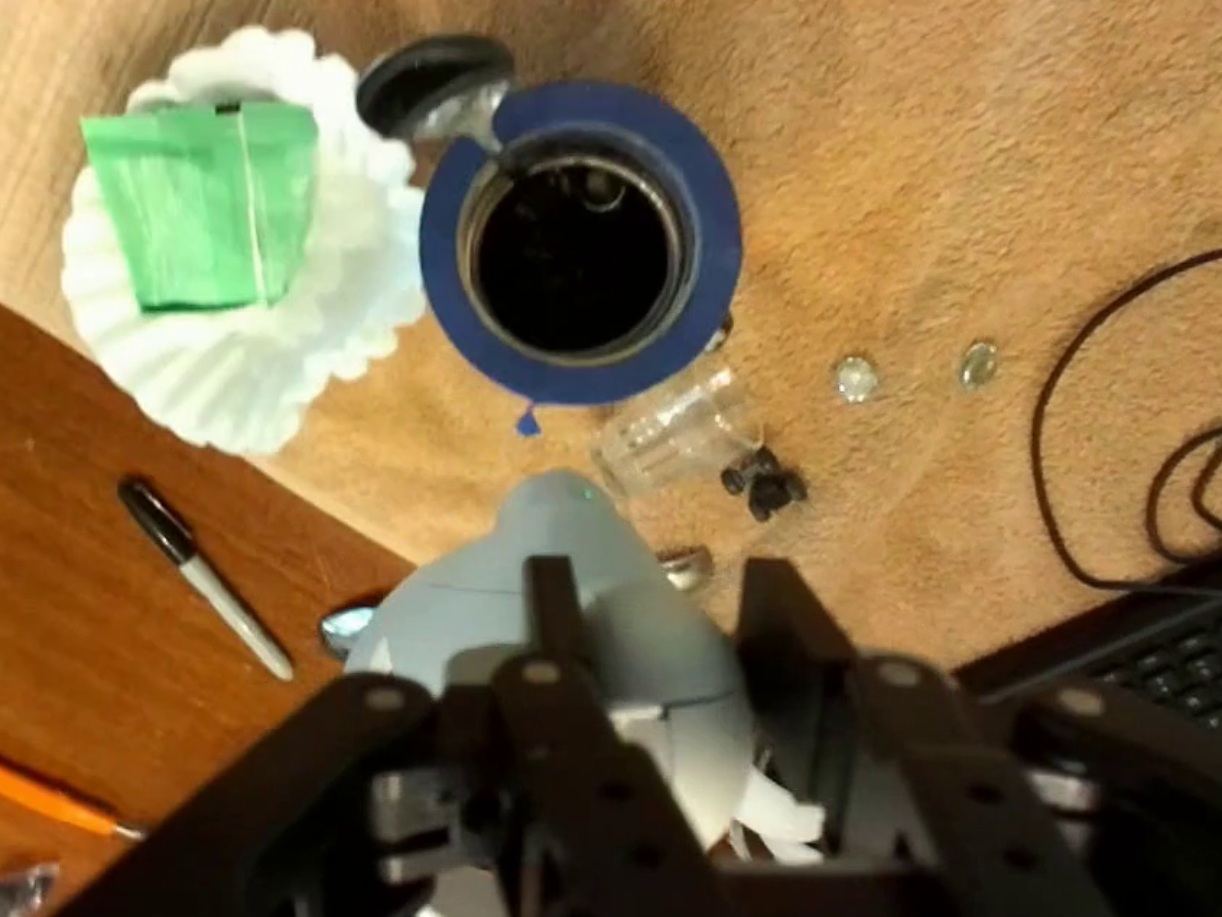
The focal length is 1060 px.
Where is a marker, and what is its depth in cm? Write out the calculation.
Position in the image: (207, 574)
Endpoints: (123, 479), (292, 677)
Size in the image = sqrt((292 - 123)^2 + (677 - 479)^2) = 260 px
True size: about 13.7 cm
Distance = focal length * true size / size in the image = 1060 * 13.7 / 260 = 55.9 cm
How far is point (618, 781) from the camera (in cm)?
9.8
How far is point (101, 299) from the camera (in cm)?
44.0
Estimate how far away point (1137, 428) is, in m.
0.463
